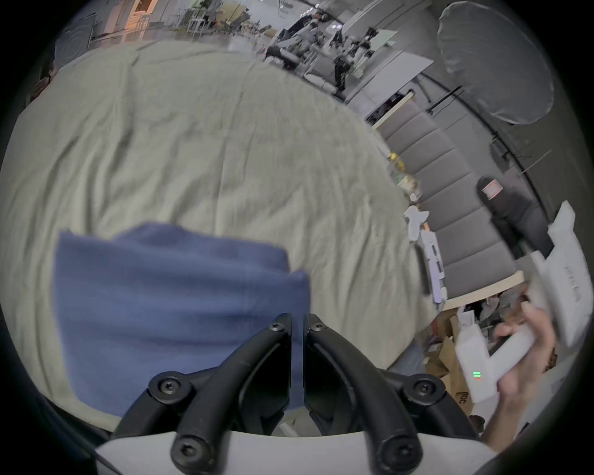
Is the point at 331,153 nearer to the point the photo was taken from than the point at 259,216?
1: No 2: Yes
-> 1
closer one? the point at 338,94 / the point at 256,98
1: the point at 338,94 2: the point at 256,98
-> 2
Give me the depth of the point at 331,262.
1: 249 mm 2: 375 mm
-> 1
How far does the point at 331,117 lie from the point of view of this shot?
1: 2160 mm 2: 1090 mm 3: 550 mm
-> 3
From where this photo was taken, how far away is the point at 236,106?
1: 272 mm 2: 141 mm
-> 1
